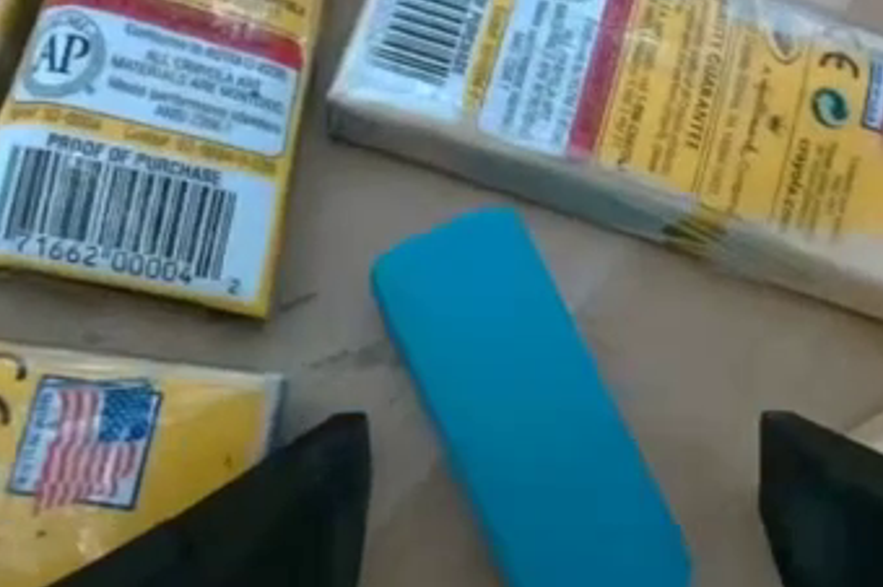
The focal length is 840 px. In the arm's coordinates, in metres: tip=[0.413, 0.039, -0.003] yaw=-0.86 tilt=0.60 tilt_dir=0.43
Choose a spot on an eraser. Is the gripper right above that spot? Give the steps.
Eraser: at (528, 435)
Going straight down, the gripper lands at: (557, 440)
Offset right in the image ≈ -0.008 m
Offset up in the image ≈ 0.000 m
Image right, in the arm's axes = (cos(yaw), sin(yaw)) = (cos(-0.86), sin(-0.86)) = (0.652, -0.758)
Image up, in the arm's axes = (-sin(yaw), cos(yaw)) = (0.758, 0.652)
Move = offset right × image right + offset up × image up = -0.008 × (0.652, -0.758) + 0.000 × (0.758, 0.652) = (-0.005, 0.006) m
Target = tip + move = (0.413, 0.039) + (-0.005, 0.006) = (0.408, 0.045) m
Length of the move = √((-0.005)² + 0.006²) = 0.008 m
Lined up (within 0.02 m)? 0.008 < 0.02, so yes
